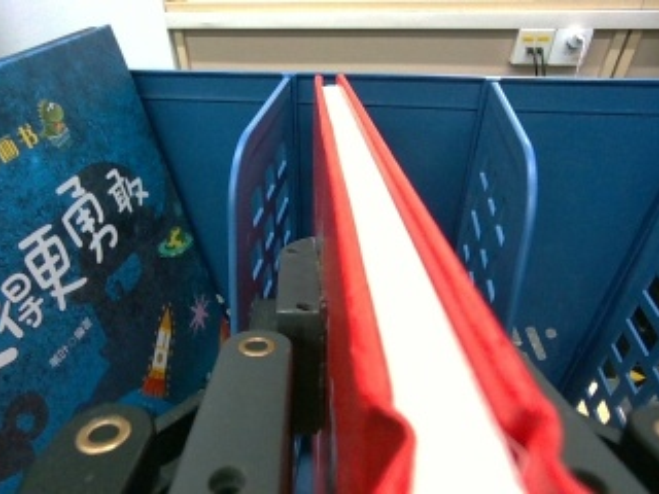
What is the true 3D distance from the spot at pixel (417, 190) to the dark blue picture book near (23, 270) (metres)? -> 0.163 metres
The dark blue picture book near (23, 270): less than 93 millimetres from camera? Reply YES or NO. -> NO
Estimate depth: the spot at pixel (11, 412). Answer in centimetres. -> 13.4 centimetres
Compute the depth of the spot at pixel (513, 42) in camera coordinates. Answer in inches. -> 46.0 inches
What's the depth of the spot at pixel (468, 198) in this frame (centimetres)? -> 20.4 centimetres
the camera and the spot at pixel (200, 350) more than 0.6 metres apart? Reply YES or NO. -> NO
